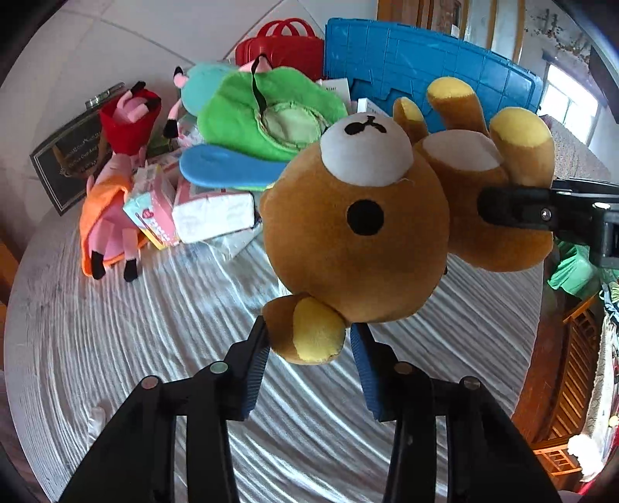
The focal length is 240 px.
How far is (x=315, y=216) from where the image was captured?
0.321 feet

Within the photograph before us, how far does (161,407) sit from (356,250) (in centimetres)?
9.1

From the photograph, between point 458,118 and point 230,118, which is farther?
point 230,118

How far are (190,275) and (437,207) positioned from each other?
0.236m

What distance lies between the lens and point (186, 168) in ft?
0.603

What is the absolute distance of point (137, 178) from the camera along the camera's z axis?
0.693 ft

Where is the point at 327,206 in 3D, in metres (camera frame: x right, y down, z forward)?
(0.008, -0.023, 0.095)

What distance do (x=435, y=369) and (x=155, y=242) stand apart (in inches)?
12.93

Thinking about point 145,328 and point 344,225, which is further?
point 145,328

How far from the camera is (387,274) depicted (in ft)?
0.295

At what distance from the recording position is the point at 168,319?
0.659ft

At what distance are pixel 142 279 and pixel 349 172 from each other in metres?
0.255

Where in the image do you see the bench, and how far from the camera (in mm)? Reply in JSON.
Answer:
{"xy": [115, 341], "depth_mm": 178}

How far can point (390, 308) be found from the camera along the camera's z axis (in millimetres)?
97

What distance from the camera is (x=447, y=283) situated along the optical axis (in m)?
0.241

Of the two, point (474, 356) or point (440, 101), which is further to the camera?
point (474, 356)

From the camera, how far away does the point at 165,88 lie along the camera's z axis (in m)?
0.411

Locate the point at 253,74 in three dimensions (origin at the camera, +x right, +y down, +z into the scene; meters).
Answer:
(-0.067, -0.230, 0.220)
